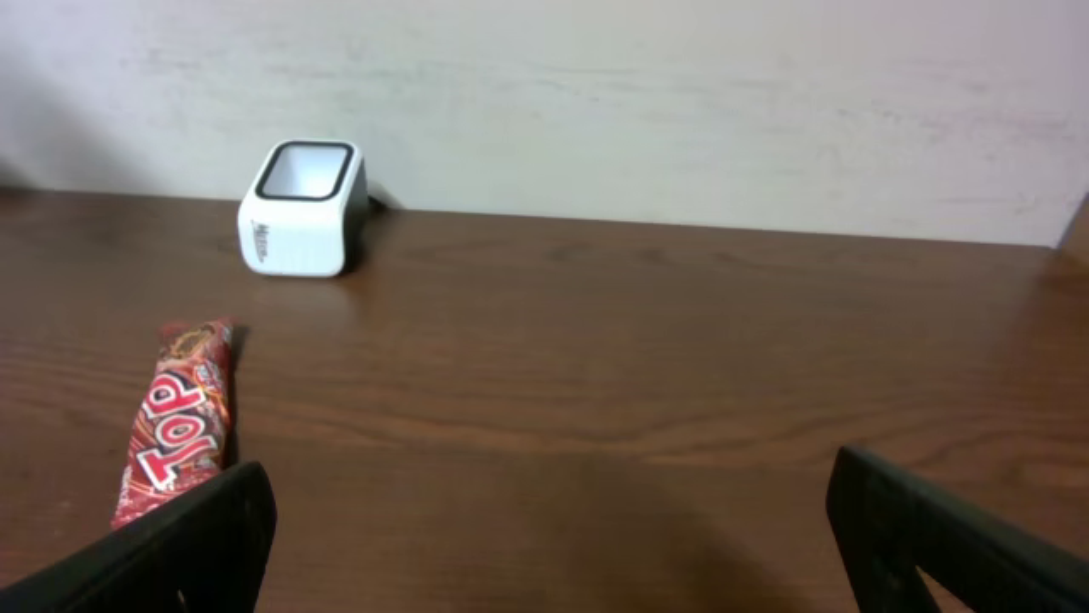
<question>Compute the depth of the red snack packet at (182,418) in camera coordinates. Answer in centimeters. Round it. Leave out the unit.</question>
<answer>30</answer>
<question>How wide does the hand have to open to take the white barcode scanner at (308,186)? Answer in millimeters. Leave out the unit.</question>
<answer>88</answer>
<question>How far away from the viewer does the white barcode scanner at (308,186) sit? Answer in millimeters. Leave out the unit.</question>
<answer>479</answer>
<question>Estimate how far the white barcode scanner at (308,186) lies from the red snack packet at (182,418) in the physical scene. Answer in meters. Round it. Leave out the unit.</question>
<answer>0.24</answer>
